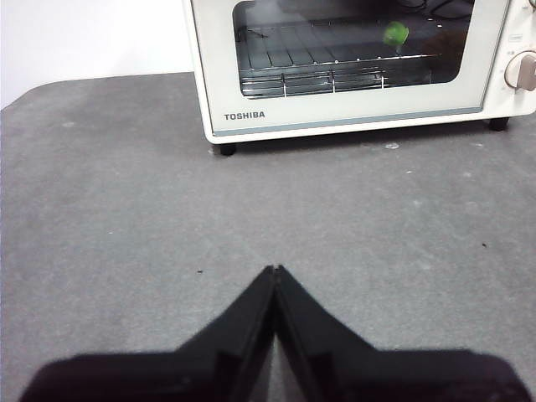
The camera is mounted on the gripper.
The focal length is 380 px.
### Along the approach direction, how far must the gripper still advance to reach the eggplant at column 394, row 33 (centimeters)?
29.3

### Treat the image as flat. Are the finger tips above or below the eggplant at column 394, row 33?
below

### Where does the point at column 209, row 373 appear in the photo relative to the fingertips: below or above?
below

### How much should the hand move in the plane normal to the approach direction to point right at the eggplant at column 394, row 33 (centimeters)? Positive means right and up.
[+11.4, +9.4]

